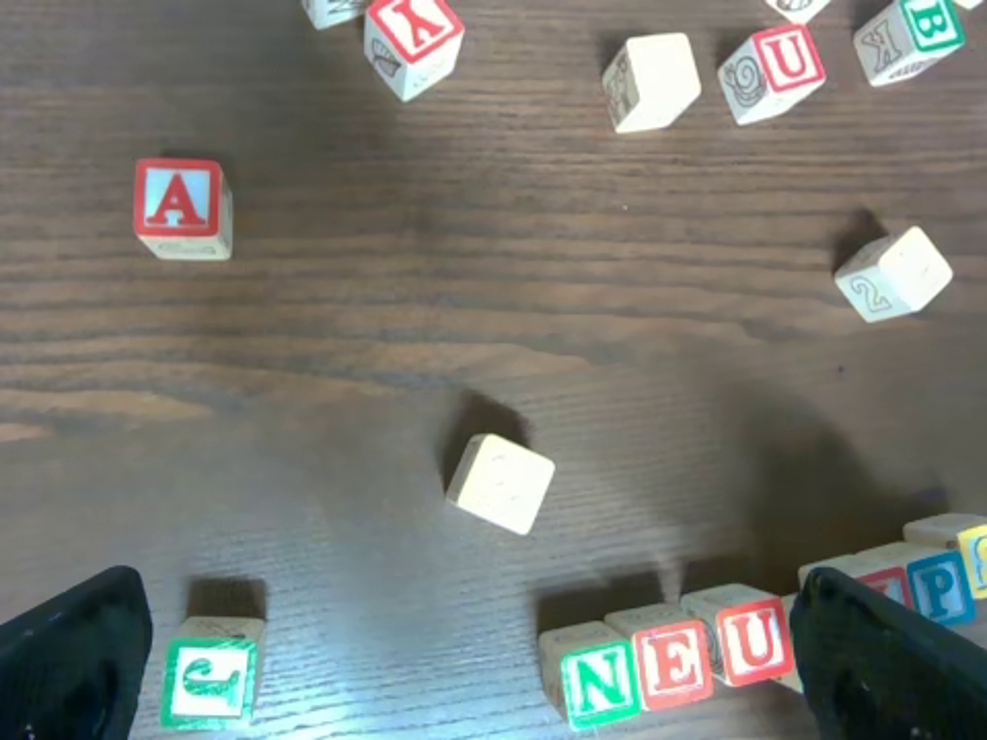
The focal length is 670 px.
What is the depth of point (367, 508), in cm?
27.5
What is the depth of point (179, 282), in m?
0.272
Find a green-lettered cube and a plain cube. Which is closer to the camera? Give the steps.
Green-lettered cube: at (216, 648), depth ≈ 23.1 cm
Plain cube: at (650, 81), depth ≈ 28.8 cm
Comparison: 23.1 < 28.8
Closer: green-lettered cube
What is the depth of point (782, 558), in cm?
30.5
